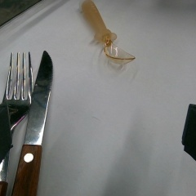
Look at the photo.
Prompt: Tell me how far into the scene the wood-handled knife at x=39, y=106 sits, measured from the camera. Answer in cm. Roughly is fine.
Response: 14 cm

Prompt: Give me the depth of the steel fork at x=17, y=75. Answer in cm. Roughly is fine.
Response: 16 cm

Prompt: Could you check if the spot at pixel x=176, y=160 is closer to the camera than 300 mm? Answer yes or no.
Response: yes

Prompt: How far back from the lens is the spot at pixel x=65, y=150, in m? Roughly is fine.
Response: 0.13 m

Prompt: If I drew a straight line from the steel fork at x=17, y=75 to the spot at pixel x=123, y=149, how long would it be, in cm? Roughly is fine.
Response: 11 cm

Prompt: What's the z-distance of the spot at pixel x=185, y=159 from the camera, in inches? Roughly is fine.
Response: 5 in

